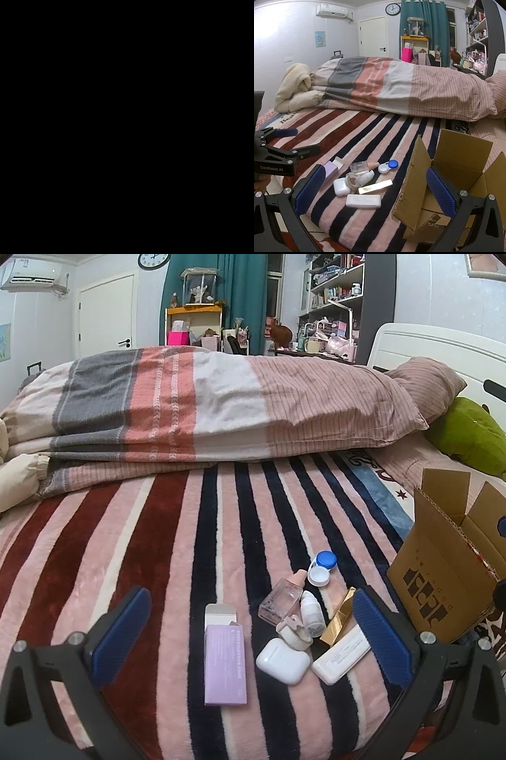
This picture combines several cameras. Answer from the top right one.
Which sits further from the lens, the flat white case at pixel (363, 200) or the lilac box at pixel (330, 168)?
It's the lilac box.
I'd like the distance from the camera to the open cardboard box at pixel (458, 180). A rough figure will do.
That's 22 centimeters.
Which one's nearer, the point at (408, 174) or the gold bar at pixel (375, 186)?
That would be the point at (408, 174).
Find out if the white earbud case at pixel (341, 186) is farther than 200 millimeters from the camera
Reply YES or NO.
YES
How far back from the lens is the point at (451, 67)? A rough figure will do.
It's 218 centimeters away.
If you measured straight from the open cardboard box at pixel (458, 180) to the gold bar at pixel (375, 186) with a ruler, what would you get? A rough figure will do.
roughly 21 centimeters
